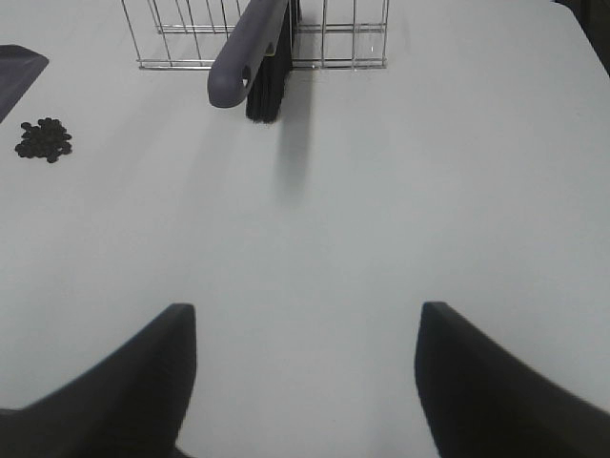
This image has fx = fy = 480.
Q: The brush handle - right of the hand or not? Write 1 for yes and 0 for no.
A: 0
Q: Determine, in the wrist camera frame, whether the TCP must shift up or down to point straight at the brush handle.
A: up
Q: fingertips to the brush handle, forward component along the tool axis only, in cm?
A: about 30.2cm
